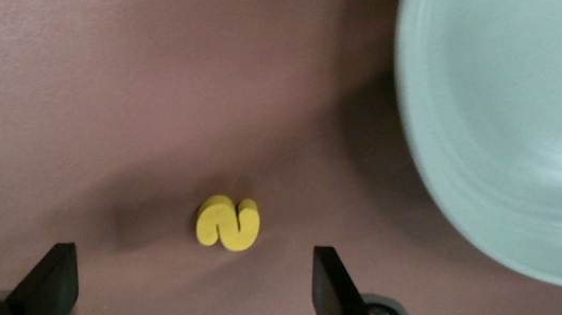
Prompt: If I want the fingers aimed exactly at the blue plate at (479, 41), how do I shift them without going forward, in centimetres? A rough figure will do. Return JSON. Use signs: + is right and down.
Response: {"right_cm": 11, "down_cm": -8}

